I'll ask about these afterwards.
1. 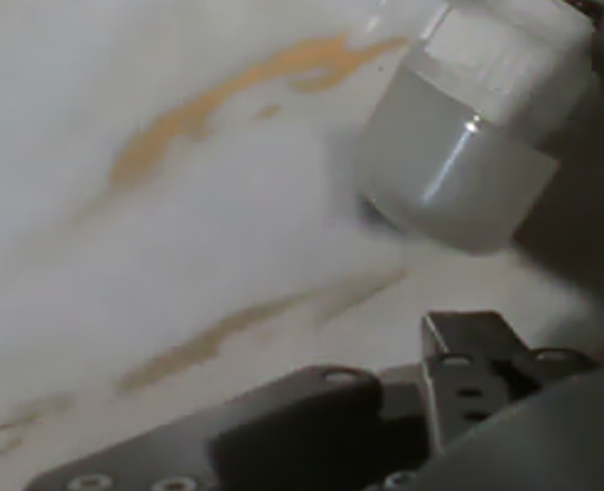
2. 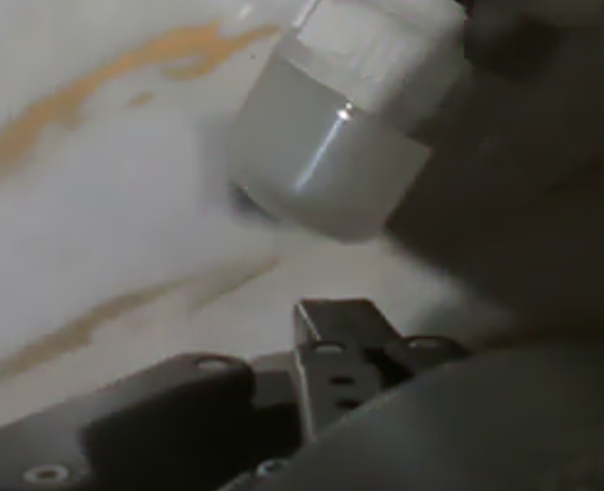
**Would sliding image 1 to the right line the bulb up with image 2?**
no

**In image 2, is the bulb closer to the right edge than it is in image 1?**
no

